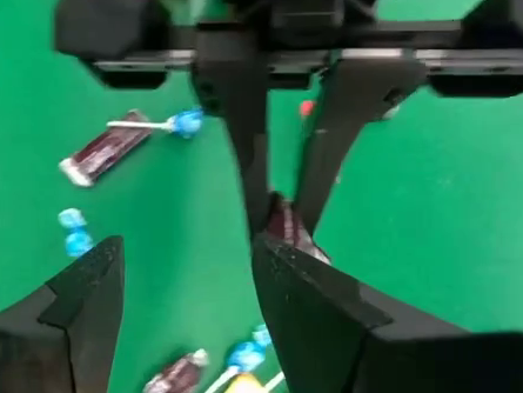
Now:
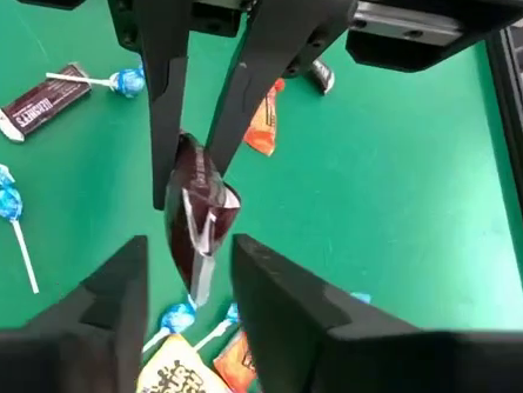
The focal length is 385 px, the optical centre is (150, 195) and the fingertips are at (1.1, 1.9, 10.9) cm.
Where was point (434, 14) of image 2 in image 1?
[518, 49]
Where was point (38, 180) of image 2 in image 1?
[105, 221]
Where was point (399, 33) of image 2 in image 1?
[480, 71]
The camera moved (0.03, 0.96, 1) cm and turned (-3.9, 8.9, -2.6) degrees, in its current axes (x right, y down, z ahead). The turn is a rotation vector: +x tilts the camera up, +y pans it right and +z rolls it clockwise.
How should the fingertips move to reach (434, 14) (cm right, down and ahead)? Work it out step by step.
In image 1: (518, 49)
Lens distortion: small
Corrected for the turn = (518, 49) rotated by (3.9, -8.9, 2.6) degrees = (431, 52)
Parallax in y = 52 - 14 = 38 px
Pixels from centre = 52 - 195 = -143 px
Depth = (focal length × move down - pixels from centre × move ahead) / parallax = (385 × 0.96 - (-143) × 1) / 38 = (369.6 - (-143)) / 38 = 512.6 / 38 = 13.5 cm
Right of the camera ≈ 10.1 cm
Down from the camera ≈ -6.4 cm
From the fingertips = (right, down, depth) - fingertips = (10.1, -6.4, 13.5) - (1.1, 1.9, 10.9) = (9.0, -8.3, 2.6) cm
Would closing now pinch that exact spot? no
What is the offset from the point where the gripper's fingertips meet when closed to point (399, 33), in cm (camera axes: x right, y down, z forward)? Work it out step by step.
In image 1: (480, 71)
Lens distortion: small
Corrected for the turn = (480, 71) rotated by (3.9, -8.9, 2.6) degrees = (398, 70)
Parallax in y = 70 - 33 = 37 px
Pixels from centre = 70 - 195 = -125 px
Depth = (focal length × move down - pixels from centre × move ahead) / parallax = (385 × 0.96 - (-125) × 1) / 37 = (369.6 - (-125)) / 37 = 494.6 / 37 = 13.4 cm
Right of the camera = (x - centre x) × depth / focal length = (399 - 150) × 13.4 / 385 = 8.7 cm
Down from the camera = (y - centre y) × depth / focal length = (33 - 195) × 13.4 / 385 = -5.6 cm
From the fingertips = (right, down, depth) - fingertips = (8.7, -5.6, 13.4) - (1.1, 1.9, 10.9) = (7.6, -7.5, 2.5) cm
Would closing now pinch that exact spot? no
